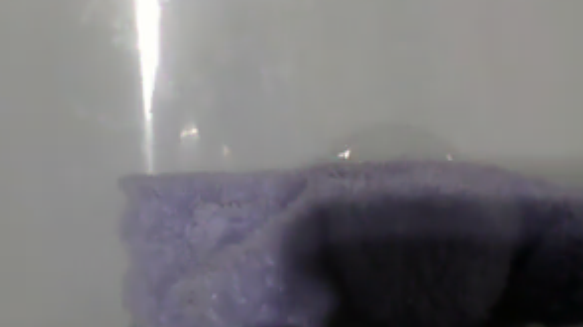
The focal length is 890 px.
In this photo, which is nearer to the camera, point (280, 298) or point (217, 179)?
point (280, 298)

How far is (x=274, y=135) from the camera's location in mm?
230

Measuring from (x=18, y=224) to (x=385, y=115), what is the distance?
98mm

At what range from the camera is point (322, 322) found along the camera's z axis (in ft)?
0.521

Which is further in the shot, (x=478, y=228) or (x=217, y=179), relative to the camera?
(x=217, y=179)

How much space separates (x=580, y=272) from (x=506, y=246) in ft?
0.042

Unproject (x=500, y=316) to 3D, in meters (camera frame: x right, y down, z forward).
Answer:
(0.037, 0.027, 0.160)

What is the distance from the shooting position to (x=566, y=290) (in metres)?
0.159

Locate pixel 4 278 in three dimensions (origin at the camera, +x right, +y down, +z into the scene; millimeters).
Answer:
(-73, 29, 228)

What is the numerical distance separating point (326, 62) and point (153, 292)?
0.072 m

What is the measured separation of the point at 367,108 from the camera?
23.1cm

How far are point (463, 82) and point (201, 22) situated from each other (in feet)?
0.227

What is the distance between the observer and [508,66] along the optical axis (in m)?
0.233

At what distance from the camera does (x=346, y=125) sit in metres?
0.231

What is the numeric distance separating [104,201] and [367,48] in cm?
7.8

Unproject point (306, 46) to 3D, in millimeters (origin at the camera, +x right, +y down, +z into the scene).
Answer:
(4, -30, 230)

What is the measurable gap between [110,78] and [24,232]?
0.147 ft

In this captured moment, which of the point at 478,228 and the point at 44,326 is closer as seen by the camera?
the point at 478,228

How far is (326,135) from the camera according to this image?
231 millimetres

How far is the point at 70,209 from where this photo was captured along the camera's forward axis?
0.749ft

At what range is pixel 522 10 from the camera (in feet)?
0.762
